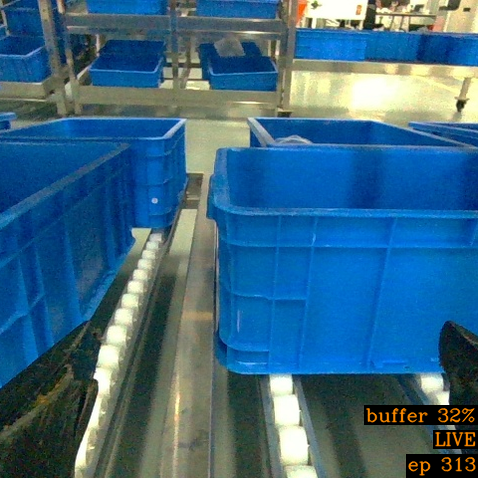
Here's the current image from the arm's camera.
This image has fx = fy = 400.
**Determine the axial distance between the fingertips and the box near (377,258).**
20.0cm.

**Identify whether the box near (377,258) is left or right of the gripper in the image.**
Right.

